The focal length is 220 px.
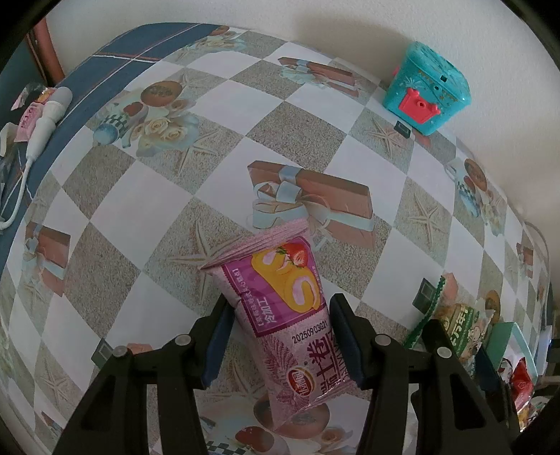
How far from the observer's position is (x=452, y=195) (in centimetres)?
17.6

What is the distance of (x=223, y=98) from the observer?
0.553 ft

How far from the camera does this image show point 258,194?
143 mm

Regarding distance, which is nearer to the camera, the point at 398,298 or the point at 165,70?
the point at 398,298

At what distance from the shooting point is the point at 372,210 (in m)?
0.15

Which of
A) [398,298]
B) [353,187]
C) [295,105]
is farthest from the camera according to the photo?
[295,105]

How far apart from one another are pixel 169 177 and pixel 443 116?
258 millimetres

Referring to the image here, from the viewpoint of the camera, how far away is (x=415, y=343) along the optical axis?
4.82 inches

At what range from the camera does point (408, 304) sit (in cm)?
13.3

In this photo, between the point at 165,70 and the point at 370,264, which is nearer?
the point at 370,264

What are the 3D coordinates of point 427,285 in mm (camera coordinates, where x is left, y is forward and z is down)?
(-116, 140, 43)

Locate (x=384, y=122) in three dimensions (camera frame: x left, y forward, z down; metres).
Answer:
(-0.106, 0.190, -0.109)

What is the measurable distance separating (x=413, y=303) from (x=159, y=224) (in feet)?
0.61

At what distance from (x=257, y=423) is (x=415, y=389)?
0.12m

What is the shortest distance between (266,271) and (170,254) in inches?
2.64

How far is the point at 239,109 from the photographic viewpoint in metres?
0.17

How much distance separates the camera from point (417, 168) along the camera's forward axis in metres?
0.18

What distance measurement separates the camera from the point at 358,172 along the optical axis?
0.16 metres

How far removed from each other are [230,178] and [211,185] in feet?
0.04

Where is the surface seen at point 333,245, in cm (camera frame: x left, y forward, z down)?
(-3.5, 13.9, 1.1)

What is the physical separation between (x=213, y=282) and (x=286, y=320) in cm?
5.4

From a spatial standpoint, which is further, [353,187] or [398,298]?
[353,187]

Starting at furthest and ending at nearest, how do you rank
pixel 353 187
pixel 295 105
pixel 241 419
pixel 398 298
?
pixel 295 105 > pixel 353 187 > pixel 398 298 > pixel 241 419
